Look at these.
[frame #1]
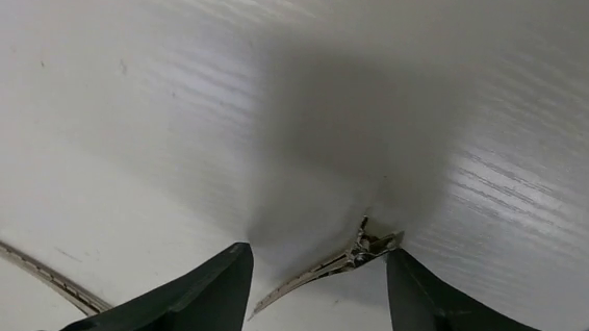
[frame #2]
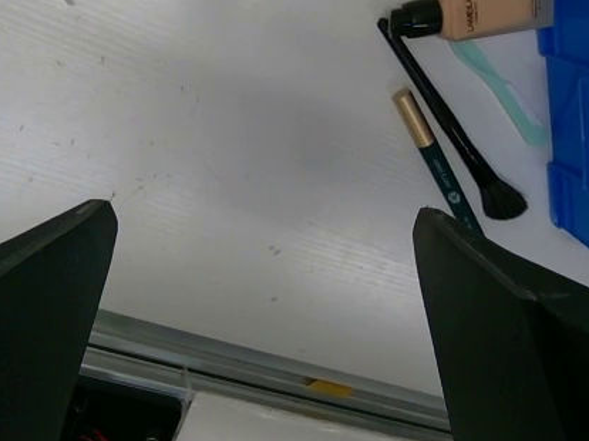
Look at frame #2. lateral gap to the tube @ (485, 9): Right: 125 millimetres
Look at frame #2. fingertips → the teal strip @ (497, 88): 281 millimetres
